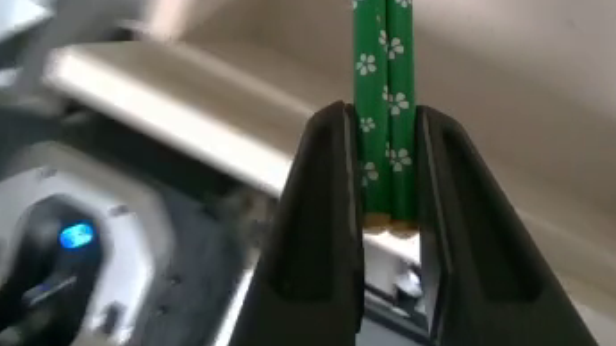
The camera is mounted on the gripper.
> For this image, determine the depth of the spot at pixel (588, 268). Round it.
Approx. 28 centimetres
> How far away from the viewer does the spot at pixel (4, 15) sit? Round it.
Approx. 87 centimetres
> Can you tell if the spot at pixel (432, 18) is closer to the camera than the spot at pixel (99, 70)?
No
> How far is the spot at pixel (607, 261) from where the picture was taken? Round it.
Approx. 28 centimetres
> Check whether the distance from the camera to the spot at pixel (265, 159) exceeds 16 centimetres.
Yes
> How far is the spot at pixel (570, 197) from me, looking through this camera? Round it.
Approx. 41 centimetres
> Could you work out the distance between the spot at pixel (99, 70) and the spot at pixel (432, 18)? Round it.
Approx. 23 centimetres
